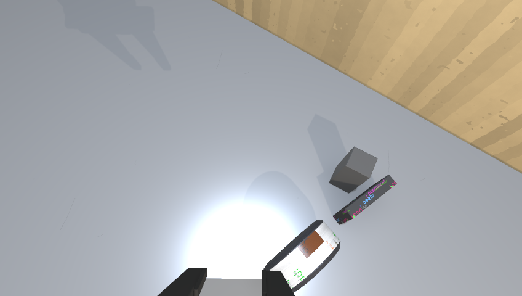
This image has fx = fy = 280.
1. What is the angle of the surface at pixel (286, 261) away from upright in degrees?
60
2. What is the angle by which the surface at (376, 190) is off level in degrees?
0
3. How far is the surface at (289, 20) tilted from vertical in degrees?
0
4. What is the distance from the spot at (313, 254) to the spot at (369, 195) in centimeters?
11.0
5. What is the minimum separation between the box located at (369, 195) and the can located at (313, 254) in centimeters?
2.8
